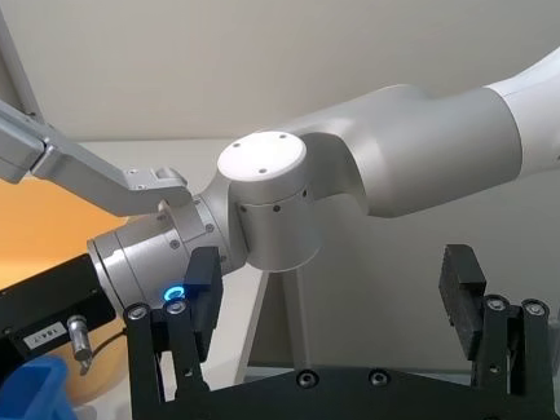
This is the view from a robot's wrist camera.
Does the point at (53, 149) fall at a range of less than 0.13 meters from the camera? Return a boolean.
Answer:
False
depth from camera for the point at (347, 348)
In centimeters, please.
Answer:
116.8
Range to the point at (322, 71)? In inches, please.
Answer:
31.5
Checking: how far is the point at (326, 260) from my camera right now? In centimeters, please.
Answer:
102.5
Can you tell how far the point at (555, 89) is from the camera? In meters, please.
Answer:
0.316
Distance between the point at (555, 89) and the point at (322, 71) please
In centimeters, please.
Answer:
51.6
